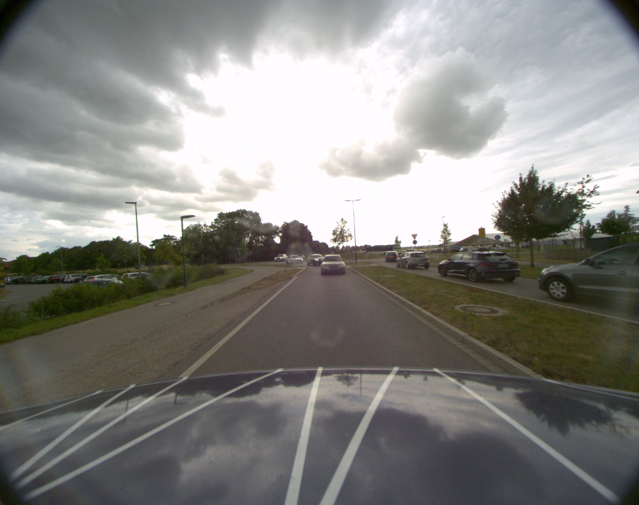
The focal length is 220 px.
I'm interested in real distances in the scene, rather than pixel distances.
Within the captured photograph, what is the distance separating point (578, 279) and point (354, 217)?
24181 mm

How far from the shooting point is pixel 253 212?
6977 cm

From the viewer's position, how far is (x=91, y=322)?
697 centimetres

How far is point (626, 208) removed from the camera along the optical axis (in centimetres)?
3170

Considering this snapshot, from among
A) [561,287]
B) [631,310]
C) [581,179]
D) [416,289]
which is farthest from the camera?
[581,179]

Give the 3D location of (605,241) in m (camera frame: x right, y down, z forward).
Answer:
(35.98, -1.69, 28.38)

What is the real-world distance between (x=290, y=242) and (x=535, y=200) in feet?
205

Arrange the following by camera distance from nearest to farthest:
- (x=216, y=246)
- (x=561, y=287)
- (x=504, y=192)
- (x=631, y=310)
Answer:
(x=631, y=310)
(x=561, y=287)
(x=504, y=192)
(x=216, y=246)

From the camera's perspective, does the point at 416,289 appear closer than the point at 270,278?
Yes

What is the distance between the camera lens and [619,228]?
3285 centimetres

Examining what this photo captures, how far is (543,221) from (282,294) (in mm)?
16916

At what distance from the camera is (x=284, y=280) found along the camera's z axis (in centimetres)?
1425

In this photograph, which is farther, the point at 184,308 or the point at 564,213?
the point at 564,213

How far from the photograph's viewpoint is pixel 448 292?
8.01 meters

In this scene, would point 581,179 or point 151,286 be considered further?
point 581,179

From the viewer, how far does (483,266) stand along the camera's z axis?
9643 millimetres

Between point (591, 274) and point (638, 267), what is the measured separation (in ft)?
2.27

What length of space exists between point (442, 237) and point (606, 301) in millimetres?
31770

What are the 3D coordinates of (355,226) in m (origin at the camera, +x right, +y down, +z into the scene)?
(4.44, -3.73, 29.03)

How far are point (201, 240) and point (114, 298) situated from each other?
71356 mm

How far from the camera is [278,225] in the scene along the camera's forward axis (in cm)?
7792

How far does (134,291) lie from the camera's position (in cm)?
1462

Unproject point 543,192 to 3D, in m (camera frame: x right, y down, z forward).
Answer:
(15.04, -4.23, 15.17)
